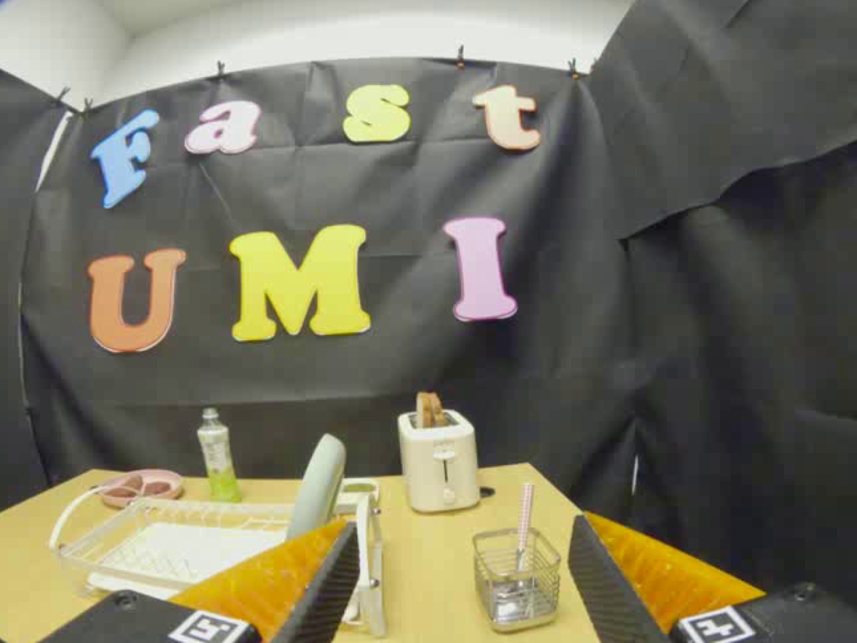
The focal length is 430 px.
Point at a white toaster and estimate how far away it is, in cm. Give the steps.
Pixel: (439, 461)
Endpoints: (401, 464), (475, 457)
Size in the image = √((475 - 401)² + (464 - 457)²) = 74 px
Actual size ≈ 12.7 cm
Depth = focal length × actual size / size in the image = 430 × 12.7 / 74 = 73.8 cm
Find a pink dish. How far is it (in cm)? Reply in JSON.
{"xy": [141, 488], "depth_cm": 68.3}
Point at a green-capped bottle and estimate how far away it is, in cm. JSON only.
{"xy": [217, 457], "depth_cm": 70.6}
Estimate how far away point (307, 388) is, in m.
0.999
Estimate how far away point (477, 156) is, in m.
1.079
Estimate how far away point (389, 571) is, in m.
0.487
